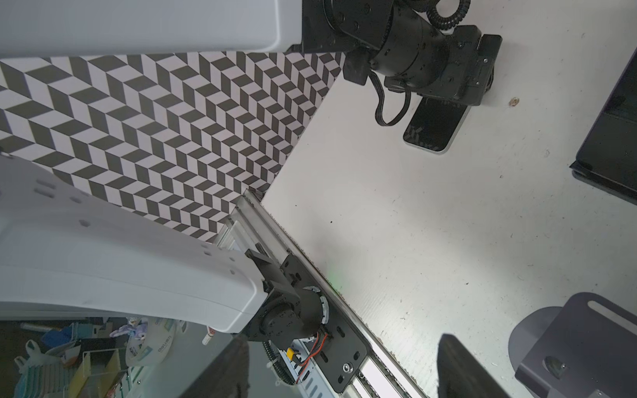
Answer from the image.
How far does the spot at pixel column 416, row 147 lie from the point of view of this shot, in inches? 14.3 inches, roughly.
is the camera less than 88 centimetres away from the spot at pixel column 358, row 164 yes
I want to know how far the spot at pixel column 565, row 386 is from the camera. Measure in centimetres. 16.4 centimetres, roughly.
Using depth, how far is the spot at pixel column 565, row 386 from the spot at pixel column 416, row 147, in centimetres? Straight line: 27.4 centimetres.
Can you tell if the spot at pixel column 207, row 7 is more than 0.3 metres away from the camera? no
